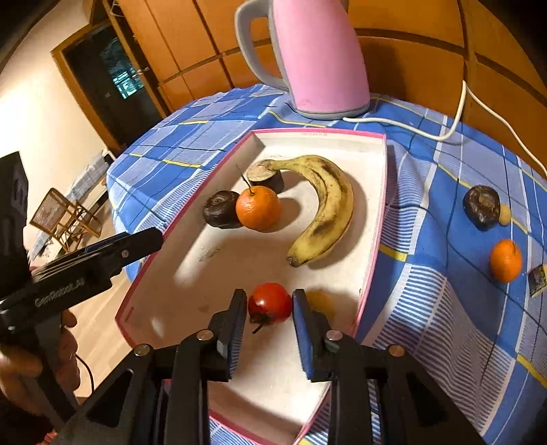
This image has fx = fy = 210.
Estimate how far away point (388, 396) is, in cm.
4.6
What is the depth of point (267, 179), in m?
0.20
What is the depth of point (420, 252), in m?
0.13
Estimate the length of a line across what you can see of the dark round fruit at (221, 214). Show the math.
Actual size: about 4.1 cm
Edge pixels: (219, 190), (223, 229)
Apparent size = sqrt((223 - 219)^2 + (229 - 190)^2) = 39 px
